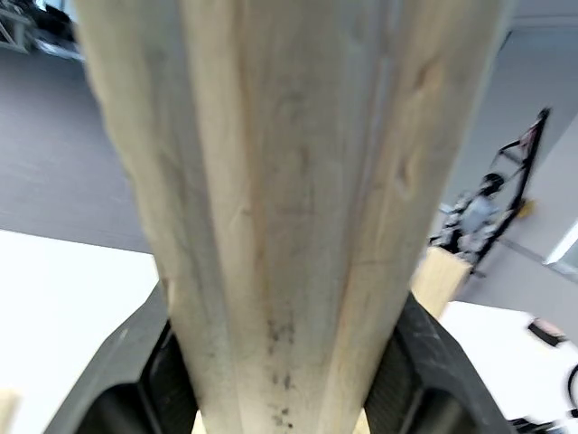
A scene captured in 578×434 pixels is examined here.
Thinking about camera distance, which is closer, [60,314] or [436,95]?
[436,95]

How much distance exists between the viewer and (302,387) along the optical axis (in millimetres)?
65

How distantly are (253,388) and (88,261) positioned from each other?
1.361 ft

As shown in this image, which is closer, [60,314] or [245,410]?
[245,410]

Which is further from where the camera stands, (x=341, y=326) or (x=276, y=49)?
(x=341, y=326)

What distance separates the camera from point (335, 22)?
0.032 meters

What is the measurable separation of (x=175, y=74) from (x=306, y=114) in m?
0.018

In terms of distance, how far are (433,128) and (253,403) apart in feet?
0.228

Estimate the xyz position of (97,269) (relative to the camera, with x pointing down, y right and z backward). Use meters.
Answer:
(0.045, -0.262, -0.376)

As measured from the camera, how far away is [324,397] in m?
0.067

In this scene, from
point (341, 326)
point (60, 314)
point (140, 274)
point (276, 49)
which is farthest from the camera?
point (140, 274)

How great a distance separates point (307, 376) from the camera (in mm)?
63

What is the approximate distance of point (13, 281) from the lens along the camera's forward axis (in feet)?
1.005

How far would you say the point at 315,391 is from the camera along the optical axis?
0.066 meters

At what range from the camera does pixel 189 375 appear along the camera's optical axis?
0.065 metres

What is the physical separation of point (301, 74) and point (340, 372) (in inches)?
2.34

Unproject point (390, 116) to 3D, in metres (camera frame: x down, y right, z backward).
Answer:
(-0.017, 0.014, -0.038)

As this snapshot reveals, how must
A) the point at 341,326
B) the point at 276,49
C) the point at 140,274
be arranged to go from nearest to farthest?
the point at 276,49 → the point at 341,326 → the point at 140,274

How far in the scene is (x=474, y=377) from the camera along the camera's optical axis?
0.052m

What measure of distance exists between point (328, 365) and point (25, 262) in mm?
430

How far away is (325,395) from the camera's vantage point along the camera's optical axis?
66 mm

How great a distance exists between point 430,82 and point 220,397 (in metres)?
0.075

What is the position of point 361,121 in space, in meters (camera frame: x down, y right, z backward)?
(-0.016, 0.010, -0.038)
